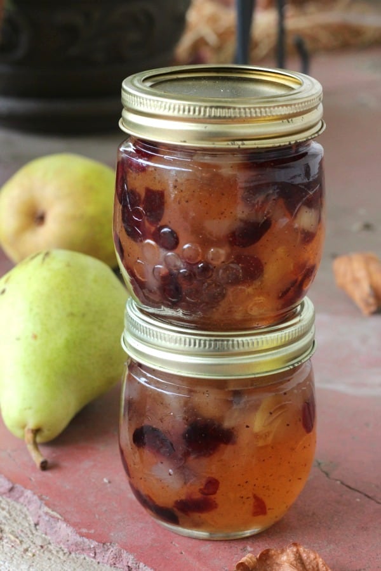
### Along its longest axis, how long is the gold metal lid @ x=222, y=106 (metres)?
0.07 m

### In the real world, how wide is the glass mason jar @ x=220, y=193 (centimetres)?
7 cm

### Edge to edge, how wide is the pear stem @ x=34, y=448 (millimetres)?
4 mm

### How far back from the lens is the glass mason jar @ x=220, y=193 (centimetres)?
42 cm

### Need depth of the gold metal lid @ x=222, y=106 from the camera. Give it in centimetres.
42 cm

